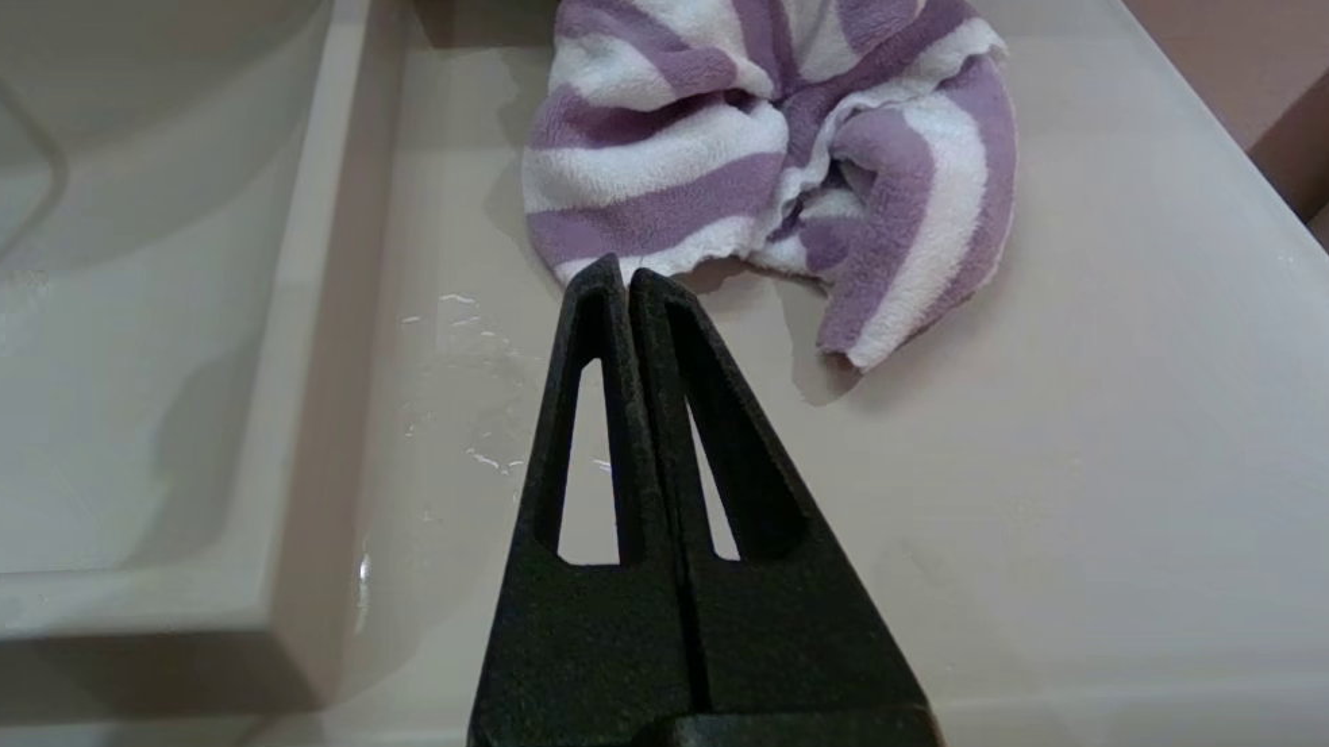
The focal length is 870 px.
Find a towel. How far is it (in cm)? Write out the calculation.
Pixel: (774, 130)
Edges: (555, 35), (1014, 133)
Size in the image = sqrt((1014 - 555)^2 + (133 - 35)^2) = 469 px
Real size: about 16.6 cm
Distance = focal length * real size / size in the image = 870 * 16.6 / 469 = 30.8 cm
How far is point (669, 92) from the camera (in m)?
0.293
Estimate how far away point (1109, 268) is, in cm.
31.5
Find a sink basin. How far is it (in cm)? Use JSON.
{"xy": [47, 106], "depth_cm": 41.4}
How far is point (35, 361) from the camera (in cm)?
35.3
